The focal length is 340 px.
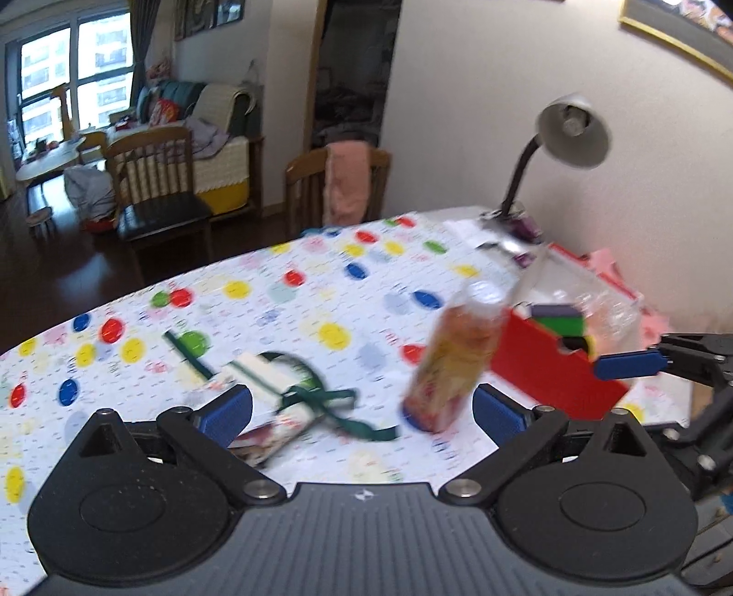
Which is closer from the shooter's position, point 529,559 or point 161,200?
point 529,559

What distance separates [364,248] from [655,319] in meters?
0.74

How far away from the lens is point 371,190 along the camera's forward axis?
1297 mm

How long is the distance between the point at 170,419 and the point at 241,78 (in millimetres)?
2445

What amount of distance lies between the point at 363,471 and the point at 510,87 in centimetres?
98.9

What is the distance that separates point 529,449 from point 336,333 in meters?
0.42

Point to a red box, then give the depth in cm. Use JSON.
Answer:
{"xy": [557, 367], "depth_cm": 38.5}

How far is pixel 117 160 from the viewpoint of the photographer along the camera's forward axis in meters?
1.27

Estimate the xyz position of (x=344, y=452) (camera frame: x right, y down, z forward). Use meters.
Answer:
(-0.021, 0.159, 0.350)

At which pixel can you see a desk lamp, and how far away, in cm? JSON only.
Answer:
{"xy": [564, 147], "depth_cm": 51.2}

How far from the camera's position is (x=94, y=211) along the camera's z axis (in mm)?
1726

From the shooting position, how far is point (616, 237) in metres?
0.71

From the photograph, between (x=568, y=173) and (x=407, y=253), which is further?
(x=568, y=173)

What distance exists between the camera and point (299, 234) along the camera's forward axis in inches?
45.66

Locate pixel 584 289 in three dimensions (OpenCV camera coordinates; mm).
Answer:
(423, -31, 562)

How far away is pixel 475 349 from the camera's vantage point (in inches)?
11.73

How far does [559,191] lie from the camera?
2.615 feet

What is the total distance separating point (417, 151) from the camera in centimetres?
111.3

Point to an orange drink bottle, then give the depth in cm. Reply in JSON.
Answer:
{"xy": [451, 362], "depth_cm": 31.1}
